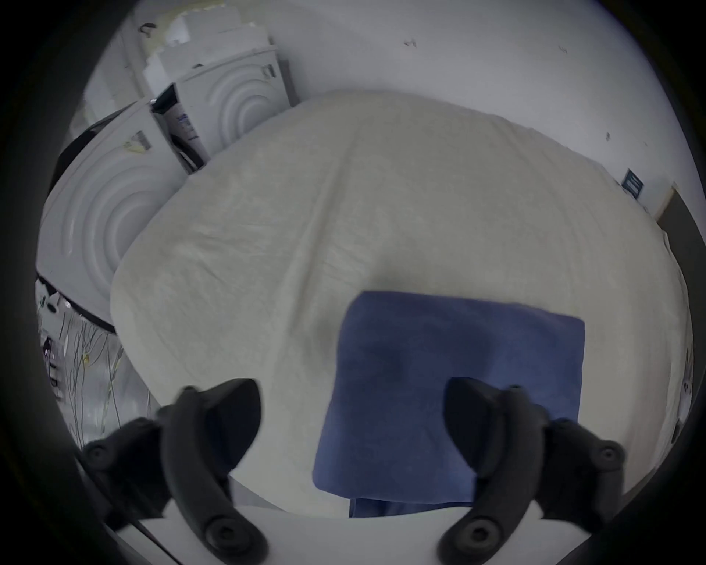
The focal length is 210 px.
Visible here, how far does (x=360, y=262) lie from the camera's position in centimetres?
23.6

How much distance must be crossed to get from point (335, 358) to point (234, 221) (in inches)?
10.54

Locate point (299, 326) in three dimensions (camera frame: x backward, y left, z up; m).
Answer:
(-0.205, 0.056, -0.044)

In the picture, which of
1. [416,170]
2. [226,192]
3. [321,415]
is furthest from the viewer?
[226,192]

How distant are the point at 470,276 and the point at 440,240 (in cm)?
5.9

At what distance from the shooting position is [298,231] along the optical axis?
26.5cm

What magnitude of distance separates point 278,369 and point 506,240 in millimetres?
321

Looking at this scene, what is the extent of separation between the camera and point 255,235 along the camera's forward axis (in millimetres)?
273

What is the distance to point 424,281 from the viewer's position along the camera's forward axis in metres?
0.218

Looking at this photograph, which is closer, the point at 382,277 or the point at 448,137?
the point at 382,277

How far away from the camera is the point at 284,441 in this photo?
5.93 inches

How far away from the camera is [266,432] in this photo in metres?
0.155

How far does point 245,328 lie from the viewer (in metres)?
0.210

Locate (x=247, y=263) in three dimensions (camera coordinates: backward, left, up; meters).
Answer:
(-0.251, 0.139, 0.026)

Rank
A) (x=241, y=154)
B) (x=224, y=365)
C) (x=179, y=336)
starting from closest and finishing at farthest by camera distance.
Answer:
(x=224, y=365)
(x=179, y=336)
(x=241, y=154)

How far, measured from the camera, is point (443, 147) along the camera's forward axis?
0.350 metres

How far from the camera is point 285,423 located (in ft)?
0.524

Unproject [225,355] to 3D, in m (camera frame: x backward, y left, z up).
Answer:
(-0.196, 0.143, -0.081)

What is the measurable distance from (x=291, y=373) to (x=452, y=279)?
0.196 m

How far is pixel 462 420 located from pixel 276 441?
6.66 inches

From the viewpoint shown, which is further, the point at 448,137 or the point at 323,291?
the point at 448,137

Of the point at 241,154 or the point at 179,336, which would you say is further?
the point at 241,154

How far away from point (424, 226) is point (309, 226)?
0.496ft
